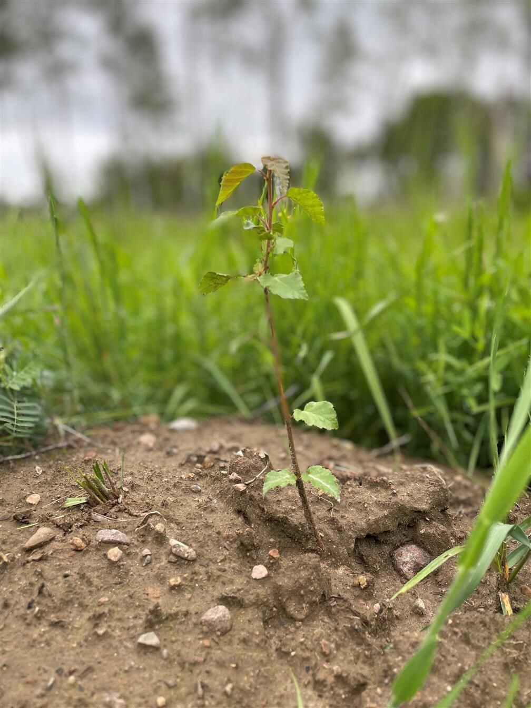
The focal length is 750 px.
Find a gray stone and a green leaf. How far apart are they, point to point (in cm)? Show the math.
Gray stone: at (410, 559), depth ≈ 39.3 cm
Green leaf: at (428, 570), depth ≈ 35.7 cm
Offset across the image ≈ 0.5 cm
Depth offset = 39.3 - 35.7 = 3.6 cm
Distance = √(offset across the image² + depth offset²) = √(0.5² + 3.6²) = 3.6 cm
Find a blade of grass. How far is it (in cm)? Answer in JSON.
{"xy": [366, 364], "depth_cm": 53.5}
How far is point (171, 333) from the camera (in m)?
0.696
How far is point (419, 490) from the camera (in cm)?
41.9
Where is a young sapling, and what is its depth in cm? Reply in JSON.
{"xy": [284, 287], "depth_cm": 33.8}
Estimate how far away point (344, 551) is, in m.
0.386
